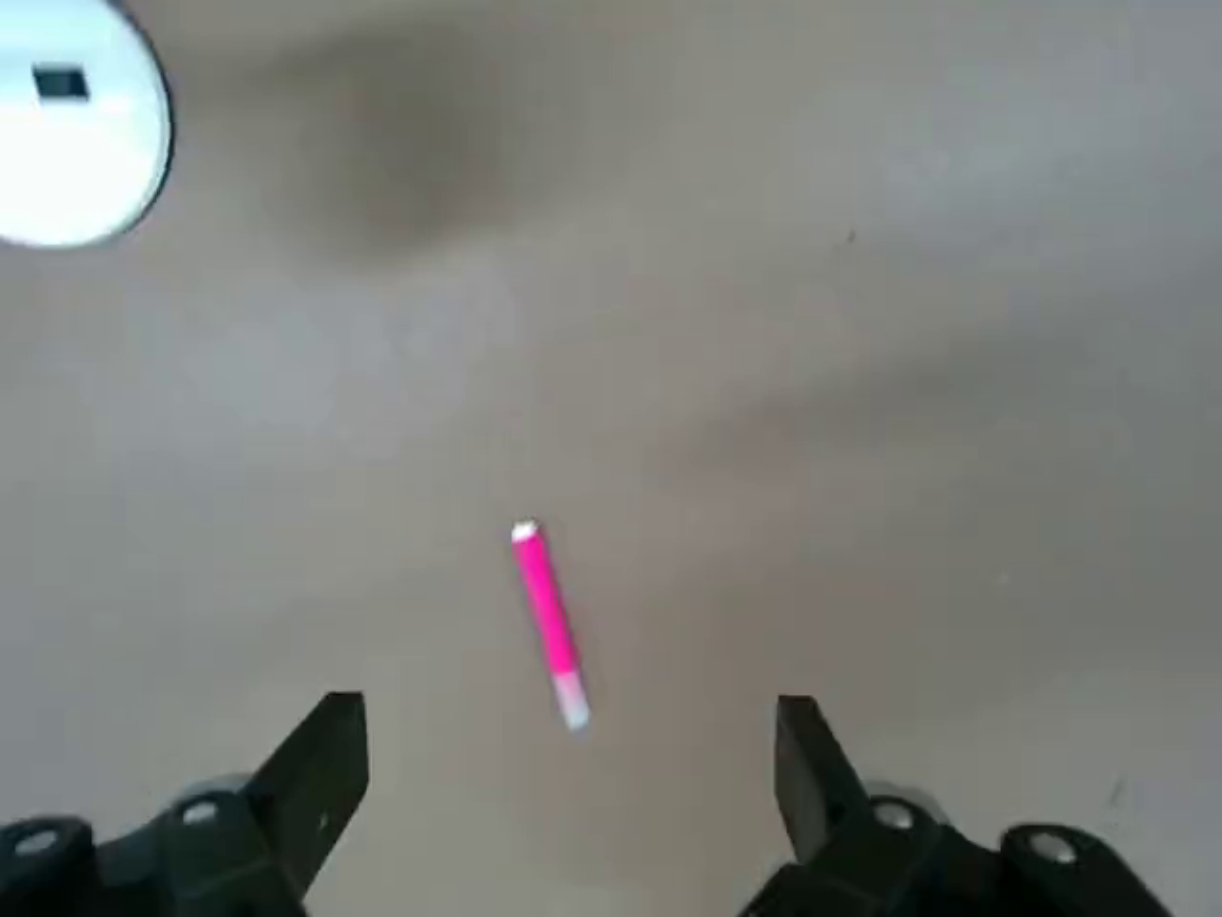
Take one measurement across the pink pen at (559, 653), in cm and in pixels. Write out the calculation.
Real span ≈ 13.7 cm
Opposite edges: (523, 522), (580, 729)
Apparent span = sqrt((580 - 523)^2 + (729 - 522)^2) = 215 px
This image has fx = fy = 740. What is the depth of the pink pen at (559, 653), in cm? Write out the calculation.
Distance = focal length * real span / apparent span = 740 * 13.7 / 215 = 47.2 cm
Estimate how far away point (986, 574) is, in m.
0.447
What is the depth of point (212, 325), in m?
0.423
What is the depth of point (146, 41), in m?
0.389
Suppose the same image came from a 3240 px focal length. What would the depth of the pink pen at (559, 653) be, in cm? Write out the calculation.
Distance = focal length * real span / apparent span = 3240 * 13.7 / 215 = 206.5 cm
